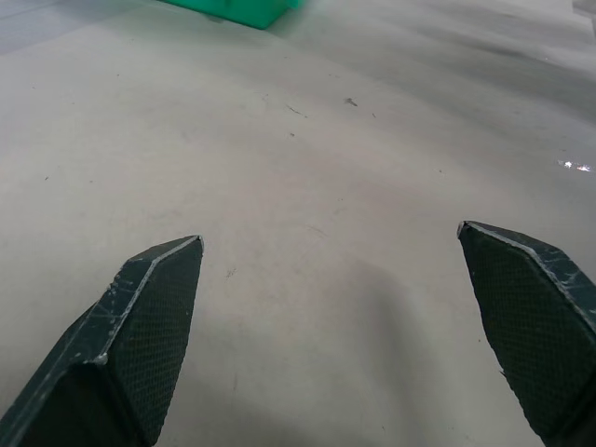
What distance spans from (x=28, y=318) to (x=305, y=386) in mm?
82

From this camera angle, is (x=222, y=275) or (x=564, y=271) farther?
(x=222, y=275)

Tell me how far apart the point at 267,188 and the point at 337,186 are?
0.030 meters

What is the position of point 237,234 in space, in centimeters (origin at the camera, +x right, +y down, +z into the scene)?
(-2.2, 0.3, 13.6)

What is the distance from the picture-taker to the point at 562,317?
0.062 m

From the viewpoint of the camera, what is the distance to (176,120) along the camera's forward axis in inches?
7.06

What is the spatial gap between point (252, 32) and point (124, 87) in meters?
0.113

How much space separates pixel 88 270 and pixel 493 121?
224mm

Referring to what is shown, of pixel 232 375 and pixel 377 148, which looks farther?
pixel 377 148

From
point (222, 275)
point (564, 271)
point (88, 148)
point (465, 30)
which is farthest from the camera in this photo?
point (465, 30)

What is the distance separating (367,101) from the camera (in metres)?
0.216

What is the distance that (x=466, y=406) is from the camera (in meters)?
0.101

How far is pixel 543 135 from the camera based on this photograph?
0.215 metres

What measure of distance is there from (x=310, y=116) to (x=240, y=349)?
0.132 m

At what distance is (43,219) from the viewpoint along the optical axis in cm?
13.0

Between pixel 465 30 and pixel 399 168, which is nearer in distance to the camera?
pixel 399 168

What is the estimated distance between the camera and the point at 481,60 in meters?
0.284

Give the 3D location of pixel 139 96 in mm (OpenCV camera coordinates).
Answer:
(-83, -67, 190)

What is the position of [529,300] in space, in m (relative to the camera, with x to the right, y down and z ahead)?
(0.045, 0.015, 0.070)

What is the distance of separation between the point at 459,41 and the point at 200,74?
0.225m

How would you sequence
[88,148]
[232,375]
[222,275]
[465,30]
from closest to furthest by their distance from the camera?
[232,375]
[222,275]
[88,148]
[465,30]

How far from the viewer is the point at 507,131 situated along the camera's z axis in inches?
8.34

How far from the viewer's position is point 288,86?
21.6 centimetres
